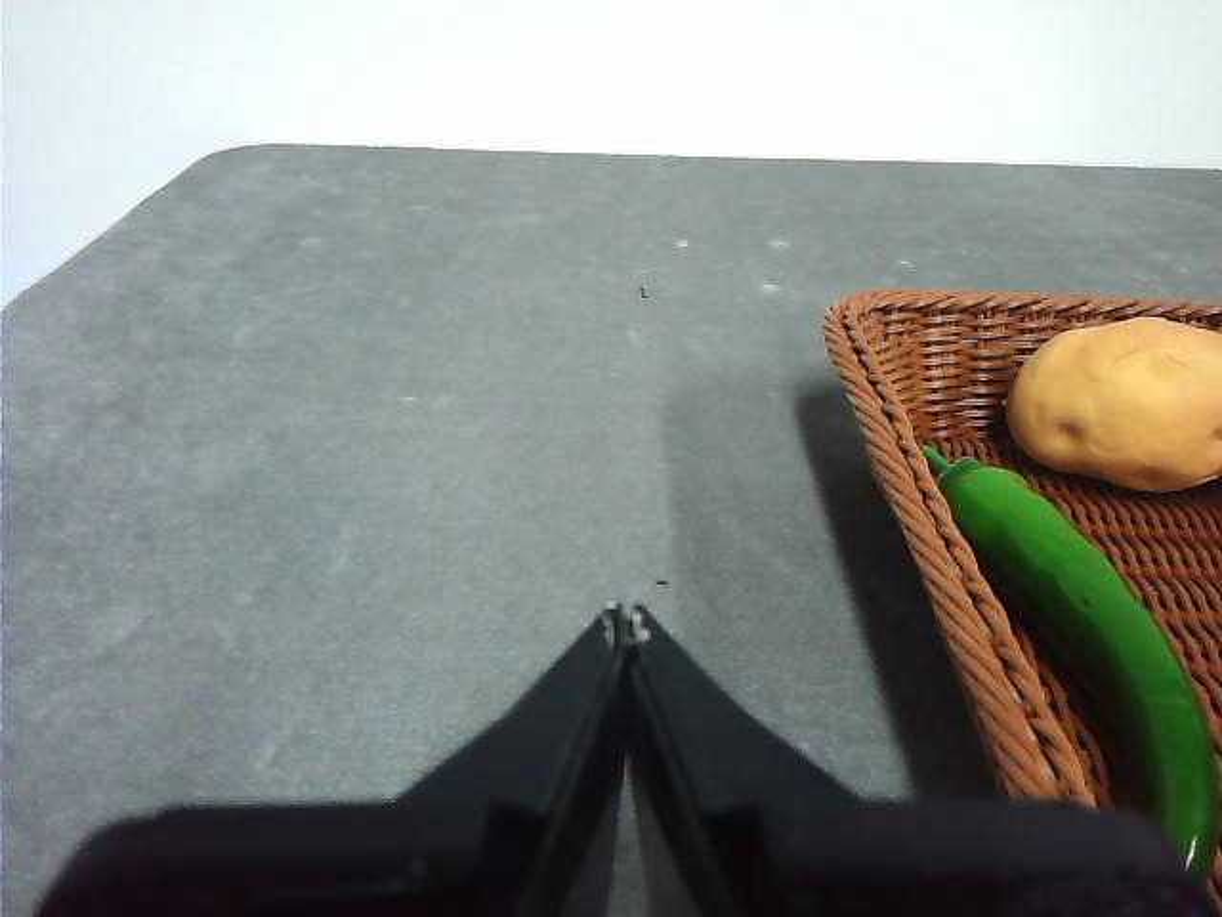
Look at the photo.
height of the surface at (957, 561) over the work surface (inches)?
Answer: Its height is 2.3 inches.
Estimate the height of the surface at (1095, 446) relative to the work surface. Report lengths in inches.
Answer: It's 1.5 inches up.
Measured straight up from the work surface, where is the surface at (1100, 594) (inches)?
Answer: Its height is 1.6 inches.
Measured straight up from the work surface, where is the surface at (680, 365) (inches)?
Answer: It's 0.0 inches up.
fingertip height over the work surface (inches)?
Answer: The tips are 4.4 inches up.
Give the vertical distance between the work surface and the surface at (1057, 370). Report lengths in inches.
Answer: Its height is 2.2 inches.
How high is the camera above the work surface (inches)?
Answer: It's 8.3 inches up.
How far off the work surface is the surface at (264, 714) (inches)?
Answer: It's 0.0 inches up.
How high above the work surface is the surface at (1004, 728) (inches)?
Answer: Its height is 2.2 inches.
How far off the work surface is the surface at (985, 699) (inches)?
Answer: Its height is 2.2 inches.
